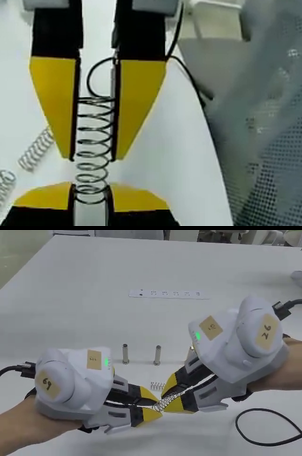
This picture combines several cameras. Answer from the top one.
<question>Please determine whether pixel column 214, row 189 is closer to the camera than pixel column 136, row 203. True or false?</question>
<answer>False.</answer>
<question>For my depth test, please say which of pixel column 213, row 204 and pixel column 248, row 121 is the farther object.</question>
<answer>pixel column 248, row 121</answer>
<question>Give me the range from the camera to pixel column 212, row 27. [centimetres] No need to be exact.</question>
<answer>253</answer>
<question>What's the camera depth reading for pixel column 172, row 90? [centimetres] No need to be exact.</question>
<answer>32</answer>
